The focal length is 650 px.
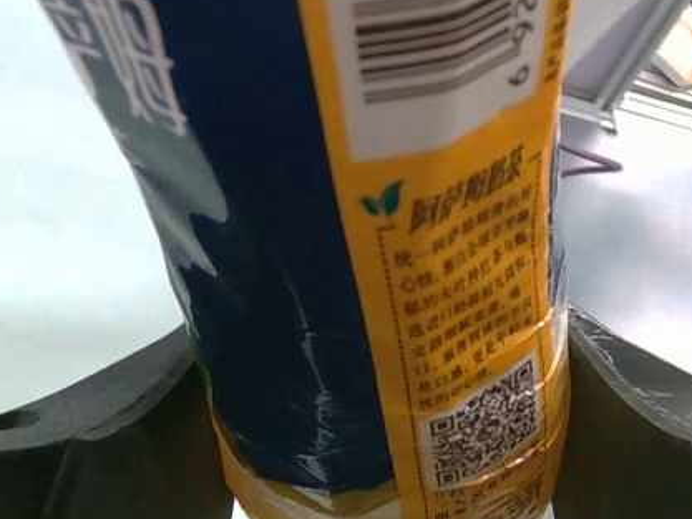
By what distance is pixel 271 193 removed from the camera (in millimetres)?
65

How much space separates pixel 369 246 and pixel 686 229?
73.0 cm

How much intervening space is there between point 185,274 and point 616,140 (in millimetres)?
778

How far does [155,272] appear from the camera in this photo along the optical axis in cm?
52.0

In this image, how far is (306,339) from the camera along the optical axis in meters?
0.079

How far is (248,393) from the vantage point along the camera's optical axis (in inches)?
3.54

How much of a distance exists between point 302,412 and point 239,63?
0.049 m

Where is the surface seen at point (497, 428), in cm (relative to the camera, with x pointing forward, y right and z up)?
(9.3, 2.2, -2.4)

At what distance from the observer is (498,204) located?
0.071 m

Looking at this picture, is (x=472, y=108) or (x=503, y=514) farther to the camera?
(x=503, y=514)

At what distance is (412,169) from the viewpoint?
0.064 metres

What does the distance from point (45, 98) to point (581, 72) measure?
1.935 ft

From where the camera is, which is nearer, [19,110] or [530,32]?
[530,32]

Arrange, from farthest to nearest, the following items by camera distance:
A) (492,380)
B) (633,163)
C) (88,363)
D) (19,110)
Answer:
(633,163), (19,110), (88,363), (492,380)

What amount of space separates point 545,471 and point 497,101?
7.0 centimetres

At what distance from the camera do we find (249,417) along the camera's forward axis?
0.093 m

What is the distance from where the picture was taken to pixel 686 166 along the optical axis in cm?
76.4

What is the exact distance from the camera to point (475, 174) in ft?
0.220

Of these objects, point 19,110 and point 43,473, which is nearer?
point 43,473

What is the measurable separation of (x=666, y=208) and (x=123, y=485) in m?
0.743

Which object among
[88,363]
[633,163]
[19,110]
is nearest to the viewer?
[88,363]

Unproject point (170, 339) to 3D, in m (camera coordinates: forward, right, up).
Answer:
(0.113, -0.029, -0.013)

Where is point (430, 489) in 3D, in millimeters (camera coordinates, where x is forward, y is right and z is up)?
(95, 12, -33)
